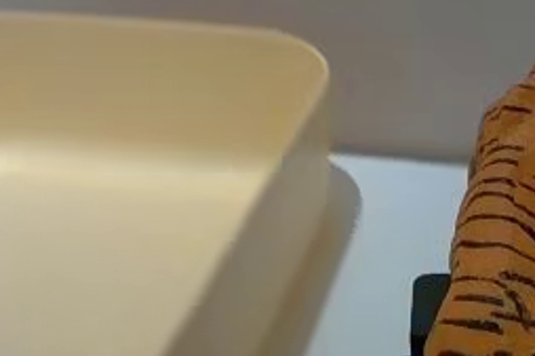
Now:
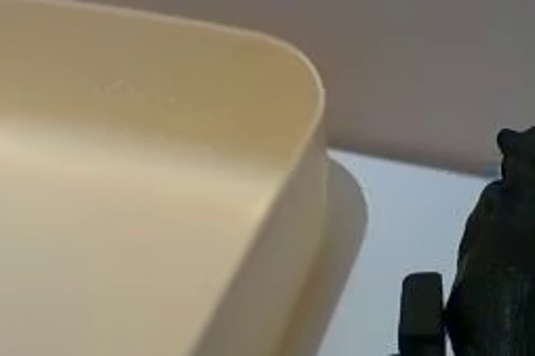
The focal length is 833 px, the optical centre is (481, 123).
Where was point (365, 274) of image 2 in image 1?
[362, 245]
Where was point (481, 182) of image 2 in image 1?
[464, 171]
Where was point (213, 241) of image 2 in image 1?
[218, 225]
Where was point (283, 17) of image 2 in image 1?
[276, 27]
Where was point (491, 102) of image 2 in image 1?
[465, 92]
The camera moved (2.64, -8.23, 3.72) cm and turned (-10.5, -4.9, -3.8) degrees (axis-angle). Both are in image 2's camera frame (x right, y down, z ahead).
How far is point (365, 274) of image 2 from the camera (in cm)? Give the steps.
In image 1: (362, 245)
Lens distortion: small
With the camera's turn undone = (362, 245) rotated by (10.5, 4.9, 3.8) degrees = (432, 85)
Disparity in y = 85 - 274 = -189 px
Pixels from centre = 85 - 123 = -38 px
Depth = (focal length * move down - pixels from centre * move ahead) / disparity = (833 * (-8.23) - (-38) * 3.72) / (-189) = (-6855.59 - (-141.36)) / (-189) = -6714.23 / (-189) = 35.5 cm
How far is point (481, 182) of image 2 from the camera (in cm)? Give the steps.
In image 1: (464, 171)
Lens distortion: small
With the camera's turn undone = (464, 171) rotated by (10.5, 4.9, 3.8) degrees = (538, 19)
Disparity in y = 19 - 182 = -163 px
Pixels from centre = 19 - 123 = -104 px
Depth = (focal length * move down - pixels from centre * move ahead) / disparity = (833 * (-8.23) - (-104) * 3.72) / (-163) = (-6855.59 - (-386.88)) / (-163) = -6468.71 / (-163) = 39.7 cm
